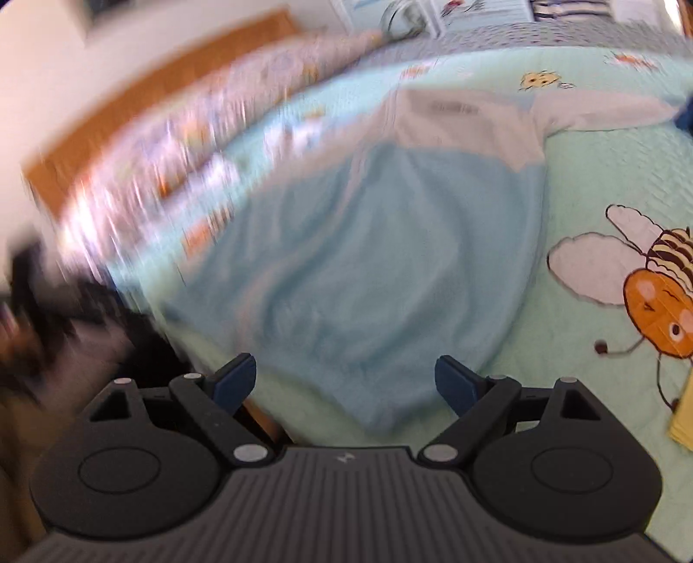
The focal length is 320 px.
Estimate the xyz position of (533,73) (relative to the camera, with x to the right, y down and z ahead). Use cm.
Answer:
(35.1, -38.8, 43.9)

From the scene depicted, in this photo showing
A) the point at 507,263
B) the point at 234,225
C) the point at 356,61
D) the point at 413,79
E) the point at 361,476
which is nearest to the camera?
the point at 361,476

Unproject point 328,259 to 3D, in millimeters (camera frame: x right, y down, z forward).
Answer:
(-18, -17, 288)

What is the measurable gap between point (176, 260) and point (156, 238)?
8.38 inches

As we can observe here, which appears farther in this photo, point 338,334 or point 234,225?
point 234,225

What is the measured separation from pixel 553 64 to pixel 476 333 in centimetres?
63.6

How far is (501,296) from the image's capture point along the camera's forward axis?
0.627ft

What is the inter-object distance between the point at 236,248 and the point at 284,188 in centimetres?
12.8

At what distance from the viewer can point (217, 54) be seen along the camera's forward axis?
4.200 ft

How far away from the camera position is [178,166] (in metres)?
0.788

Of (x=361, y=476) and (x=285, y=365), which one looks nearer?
(x=361, y=476)

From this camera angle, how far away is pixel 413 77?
2.267 ft

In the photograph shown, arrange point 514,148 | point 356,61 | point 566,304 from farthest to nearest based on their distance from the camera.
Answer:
point 356,61 > point 514,148 > point 566,304

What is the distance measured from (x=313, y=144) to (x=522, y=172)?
15.97 inches

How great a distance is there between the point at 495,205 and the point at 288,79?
1109 millimetres

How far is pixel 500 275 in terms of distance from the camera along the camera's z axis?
0.658 feet

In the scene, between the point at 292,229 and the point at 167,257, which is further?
the point at 167,257

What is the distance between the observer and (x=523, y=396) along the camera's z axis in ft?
0.251

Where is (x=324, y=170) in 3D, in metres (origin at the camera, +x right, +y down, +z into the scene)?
(-0.034, -0.157, 0.449)

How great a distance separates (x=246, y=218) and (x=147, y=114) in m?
1.182

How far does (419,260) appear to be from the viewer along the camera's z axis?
0.240m

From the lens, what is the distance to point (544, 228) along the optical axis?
0.211 m

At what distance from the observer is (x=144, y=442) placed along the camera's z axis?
0.051 metres
